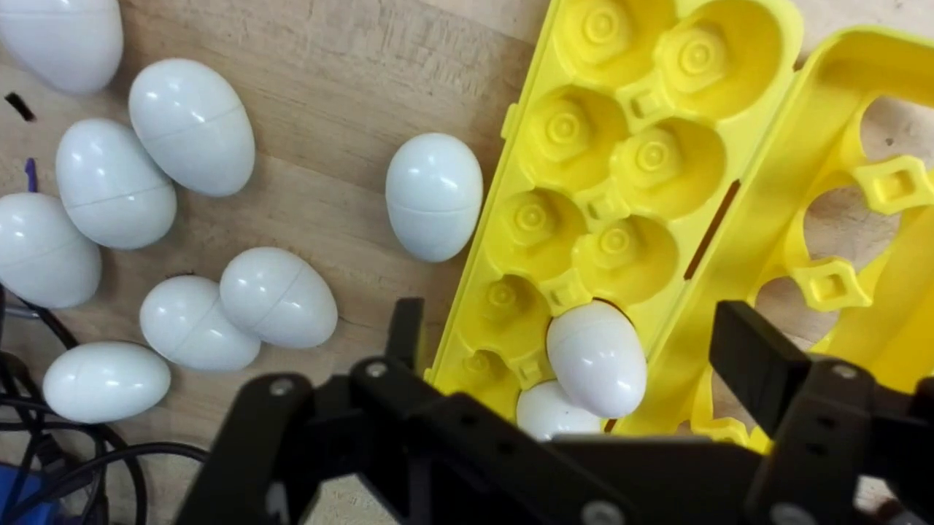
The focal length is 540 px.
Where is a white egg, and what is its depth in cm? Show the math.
Location: (595, 348)
Opposite edges: (577, 307), (619, 417)
Span in the image = √((619 − 577)² + (417 − 307)²) = 118 px
Physical span ≈ 5.5 cm
Depth = focal length × physical span / span in the image = 540 × 5.5 / 118 = 25.2 cm
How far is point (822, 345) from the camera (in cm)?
27.2
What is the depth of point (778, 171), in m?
0.258
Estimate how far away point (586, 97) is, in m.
0.239
